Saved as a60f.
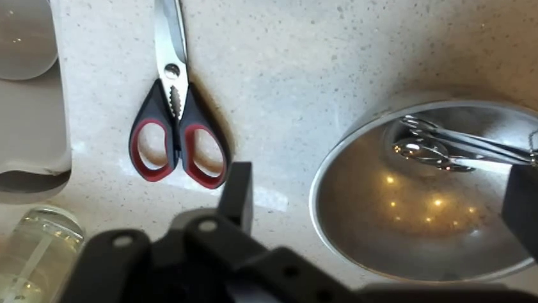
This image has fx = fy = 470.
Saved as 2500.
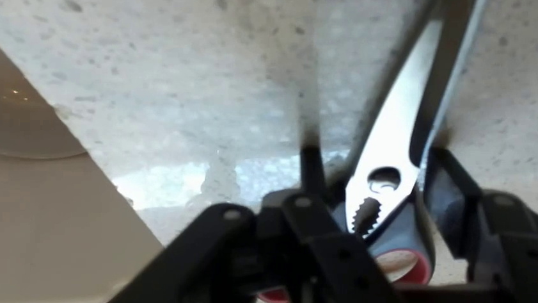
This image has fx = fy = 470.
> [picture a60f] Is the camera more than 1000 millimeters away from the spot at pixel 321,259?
no
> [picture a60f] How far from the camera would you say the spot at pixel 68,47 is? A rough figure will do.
about 379 millimeters
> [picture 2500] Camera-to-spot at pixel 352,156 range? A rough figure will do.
about 167 millimeters
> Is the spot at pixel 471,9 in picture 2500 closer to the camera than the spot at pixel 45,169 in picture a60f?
yes
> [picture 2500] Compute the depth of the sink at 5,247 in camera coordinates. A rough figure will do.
about 404 millimeters
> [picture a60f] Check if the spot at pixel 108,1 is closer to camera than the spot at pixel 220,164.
yes
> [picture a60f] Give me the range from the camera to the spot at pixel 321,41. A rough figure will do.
about 345 millimeters
